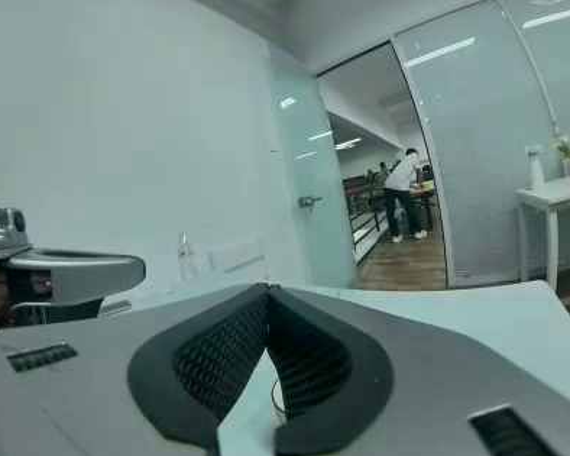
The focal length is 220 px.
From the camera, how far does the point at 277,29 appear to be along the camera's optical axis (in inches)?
74.19

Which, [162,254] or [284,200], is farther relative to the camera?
[284,200]

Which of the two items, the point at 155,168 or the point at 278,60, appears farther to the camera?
the point at 278,60

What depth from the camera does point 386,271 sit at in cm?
248.9

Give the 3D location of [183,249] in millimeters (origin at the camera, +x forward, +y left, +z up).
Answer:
(919, 442, -108)

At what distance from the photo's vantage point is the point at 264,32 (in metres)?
1.707

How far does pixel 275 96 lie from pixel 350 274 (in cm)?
174.2

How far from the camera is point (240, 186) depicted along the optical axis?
1.220 m

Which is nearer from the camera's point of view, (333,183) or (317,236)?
(317,236)

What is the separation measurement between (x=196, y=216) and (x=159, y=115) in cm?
51.8

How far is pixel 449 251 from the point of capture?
169.4 centimetres

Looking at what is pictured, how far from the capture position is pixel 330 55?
1.799 metres

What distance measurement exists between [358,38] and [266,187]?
1803mm

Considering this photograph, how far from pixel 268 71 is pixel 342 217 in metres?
1.448

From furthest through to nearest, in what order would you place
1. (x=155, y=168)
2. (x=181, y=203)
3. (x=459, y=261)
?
(x=459, y=261) → (x=181, y=203) → (x=155, y=168)

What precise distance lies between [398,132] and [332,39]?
1.901 meters

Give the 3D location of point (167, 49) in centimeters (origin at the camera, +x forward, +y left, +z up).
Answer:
(80.8, 63.2, 91.2)

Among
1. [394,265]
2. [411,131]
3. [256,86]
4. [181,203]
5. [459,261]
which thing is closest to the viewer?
[181,203]

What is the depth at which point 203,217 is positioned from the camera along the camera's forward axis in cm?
103.1

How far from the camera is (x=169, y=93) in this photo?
0.856m

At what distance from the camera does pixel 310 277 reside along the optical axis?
1575 mm

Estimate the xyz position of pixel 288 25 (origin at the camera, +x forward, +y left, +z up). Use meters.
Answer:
(1.924, -0.083, 2.417)

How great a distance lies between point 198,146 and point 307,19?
2224 mm
